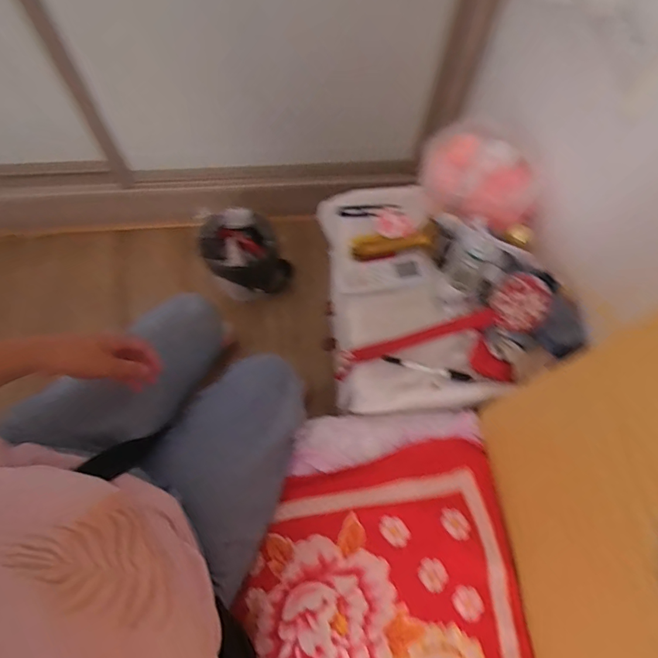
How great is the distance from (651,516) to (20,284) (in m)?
1.56

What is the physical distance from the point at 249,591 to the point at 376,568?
170 millimetres

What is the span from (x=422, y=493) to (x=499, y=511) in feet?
0.37

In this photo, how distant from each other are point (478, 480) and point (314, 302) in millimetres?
807

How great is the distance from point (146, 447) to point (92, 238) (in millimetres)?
917

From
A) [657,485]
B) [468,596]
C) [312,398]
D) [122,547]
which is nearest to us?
[122,547]

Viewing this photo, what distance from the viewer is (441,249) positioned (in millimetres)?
768

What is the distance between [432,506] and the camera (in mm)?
592

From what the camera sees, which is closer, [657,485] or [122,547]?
[122,547]

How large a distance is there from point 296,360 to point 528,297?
77.3 cm

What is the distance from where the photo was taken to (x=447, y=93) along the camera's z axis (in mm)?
1074

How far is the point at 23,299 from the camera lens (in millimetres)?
1356

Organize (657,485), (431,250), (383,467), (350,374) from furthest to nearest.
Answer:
1. (431,250)
2. (350,374)
3. (383,467)
4. (657,485)

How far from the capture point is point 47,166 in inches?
45.54

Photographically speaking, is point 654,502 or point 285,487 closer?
point 654,502

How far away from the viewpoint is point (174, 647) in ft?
0.87

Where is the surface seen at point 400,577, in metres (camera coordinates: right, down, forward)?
(0.090, 0.315, 0.564)

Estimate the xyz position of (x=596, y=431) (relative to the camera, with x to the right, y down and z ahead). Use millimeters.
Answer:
(250, 95, 415)

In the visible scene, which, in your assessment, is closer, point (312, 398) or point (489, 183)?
point (489, 183)

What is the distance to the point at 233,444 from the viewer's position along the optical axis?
0.63 metres

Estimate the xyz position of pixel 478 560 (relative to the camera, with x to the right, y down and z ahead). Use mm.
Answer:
(191, 295, 567)

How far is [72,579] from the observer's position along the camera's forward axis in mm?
243

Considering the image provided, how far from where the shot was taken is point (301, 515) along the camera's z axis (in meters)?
0.62
